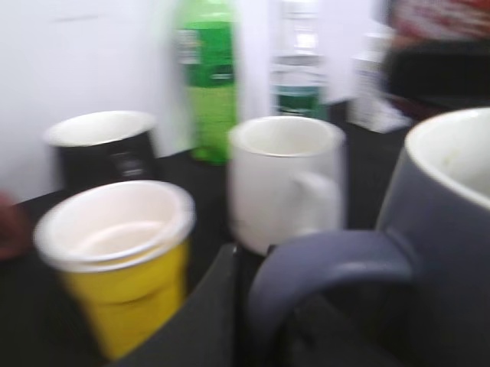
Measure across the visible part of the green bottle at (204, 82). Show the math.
Physical span ≈ 5.2 cm
Endpoints: (187, 83), (235, 81)
Span in pixels = √((235 − 187)² + (83 − 81)²) = 48 px
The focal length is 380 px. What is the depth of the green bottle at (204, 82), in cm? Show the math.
Distance = focal length × physical span / span in pixels = 380 × 5.2 / 48 = 41.2 cm
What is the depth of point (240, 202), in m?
0.287
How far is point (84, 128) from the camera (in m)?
0.342
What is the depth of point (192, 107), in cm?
42.6
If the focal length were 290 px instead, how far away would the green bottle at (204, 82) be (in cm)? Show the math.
Distance = focal length × physical span / span in pixels = 290 × 5.2 / 48 = 31.4 cm
